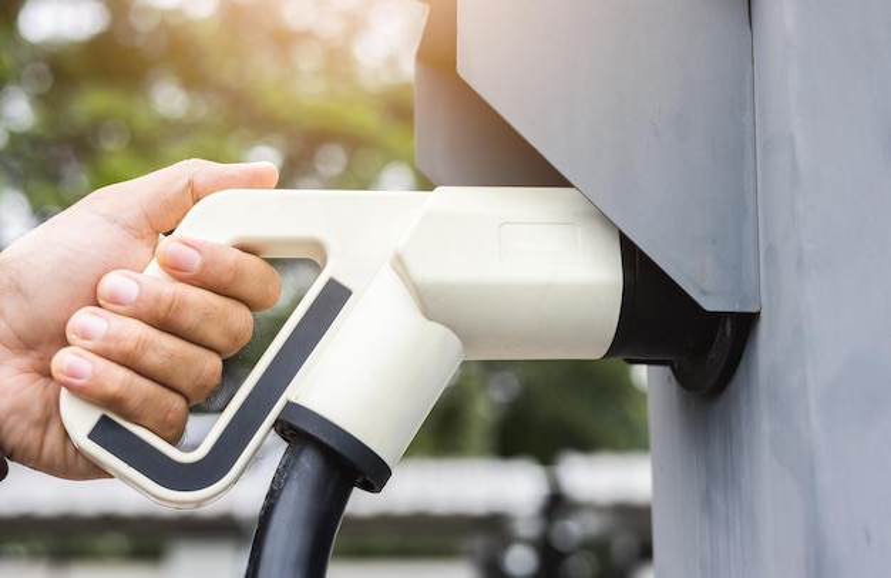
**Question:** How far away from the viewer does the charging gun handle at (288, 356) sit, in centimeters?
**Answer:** 61.5 centimeters

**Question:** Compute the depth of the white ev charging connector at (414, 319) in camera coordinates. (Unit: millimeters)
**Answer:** 609 millimeters

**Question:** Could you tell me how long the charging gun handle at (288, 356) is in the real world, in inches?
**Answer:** 5.8 inches

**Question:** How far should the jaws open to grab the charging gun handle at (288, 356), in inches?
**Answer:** 3.0 inches

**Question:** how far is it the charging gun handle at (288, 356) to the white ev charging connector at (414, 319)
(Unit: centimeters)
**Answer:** 5.3 centimeters

